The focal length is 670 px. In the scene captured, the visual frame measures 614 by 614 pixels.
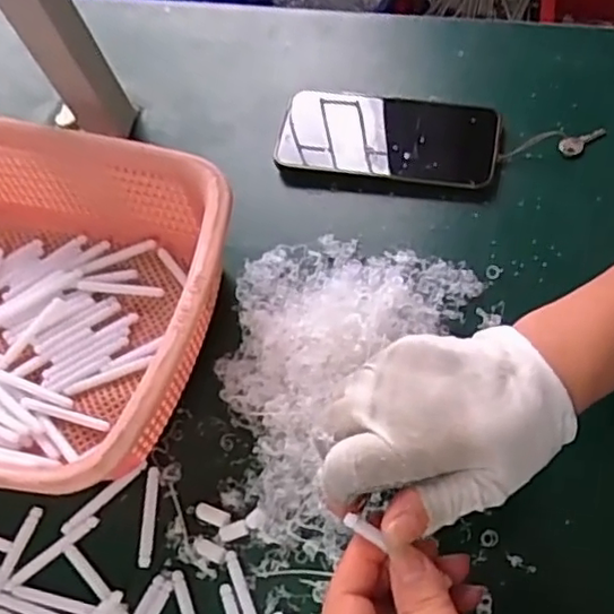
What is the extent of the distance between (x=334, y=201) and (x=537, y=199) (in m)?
0.15

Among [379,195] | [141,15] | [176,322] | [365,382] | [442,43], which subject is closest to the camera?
[365,382]

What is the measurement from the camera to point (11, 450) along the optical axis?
1.447ft

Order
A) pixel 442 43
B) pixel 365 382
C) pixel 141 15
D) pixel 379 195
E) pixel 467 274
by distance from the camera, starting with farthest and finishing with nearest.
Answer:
pixel 141 15, pixel 442 43, pixel 379 195, pixel 467 274, pixel 365 382

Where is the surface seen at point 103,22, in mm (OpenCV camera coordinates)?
(-145, -214, 594)

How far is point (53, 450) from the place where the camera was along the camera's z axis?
438 millimetres

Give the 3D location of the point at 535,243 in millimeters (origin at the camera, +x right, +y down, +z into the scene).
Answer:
(160, -45, 451)

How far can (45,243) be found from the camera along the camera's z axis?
52.7cm

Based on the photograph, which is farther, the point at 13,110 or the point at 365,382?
the point at 13,110

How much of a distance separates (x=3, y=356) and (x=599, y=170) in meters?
0.43

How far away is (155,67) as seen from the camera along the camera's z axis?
577 mm

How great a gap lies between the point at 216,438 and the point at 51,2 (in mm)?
284

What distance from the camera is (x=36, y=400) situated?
45.6cm

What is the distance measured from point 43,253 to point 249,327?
163mm

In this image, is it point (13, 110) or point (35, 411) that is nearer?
point (35, 411)

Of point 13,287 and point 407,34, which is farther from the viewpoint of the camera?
point 407,34

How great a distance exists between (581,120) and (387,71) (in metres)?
0.16

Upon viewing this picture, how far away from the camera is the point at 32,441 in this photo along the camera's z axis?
44.3cm

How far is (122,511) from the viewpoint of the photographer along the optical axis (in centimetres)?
42.0

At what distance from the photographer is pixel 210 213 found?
42.2 cm

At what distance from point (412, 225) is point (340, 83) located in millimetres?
145

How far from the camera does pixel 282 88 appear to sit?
56.9 cm

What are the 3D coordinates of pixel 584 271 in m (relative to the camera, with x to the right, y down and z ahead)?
(0.189, -0.025, 0.432)
